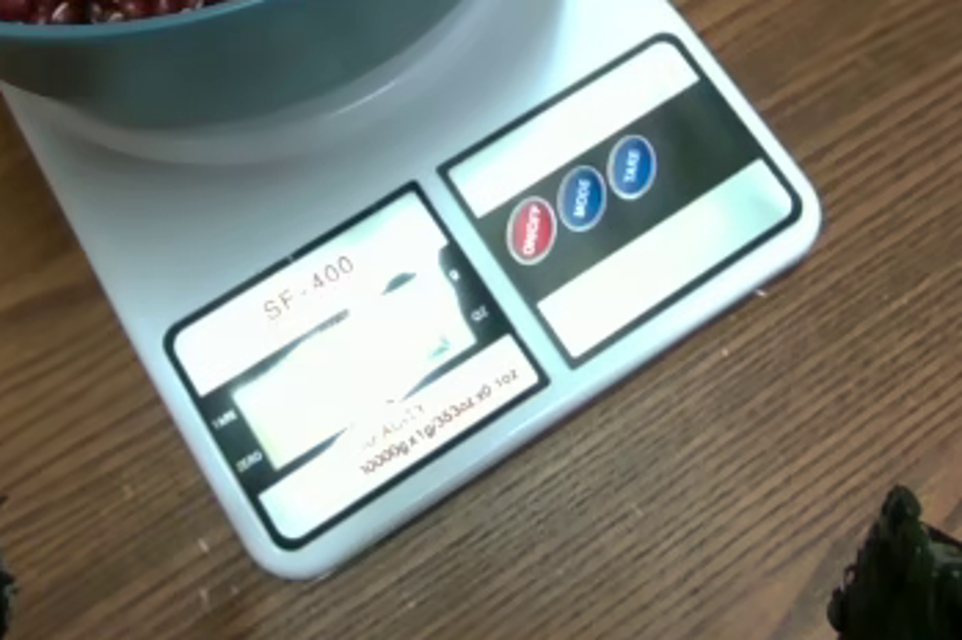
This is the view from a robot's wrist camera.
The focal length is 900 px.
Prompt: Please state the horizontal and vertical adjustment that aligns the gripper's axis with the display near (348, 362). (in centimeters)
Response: Shift 2.0 cm to the left and 3.9 cm down.

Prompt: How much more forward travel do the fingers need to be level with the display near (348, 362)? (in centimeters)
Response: 9.6 cm.

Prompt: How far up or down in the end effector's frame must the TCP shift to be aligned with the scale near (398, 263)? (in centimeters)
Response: The gripper's vertical error to the scale near (398, 263), expressed in its own frame, is 2.2 cm down.

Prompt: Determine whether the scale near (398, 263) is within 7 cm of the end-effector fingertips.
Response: No.

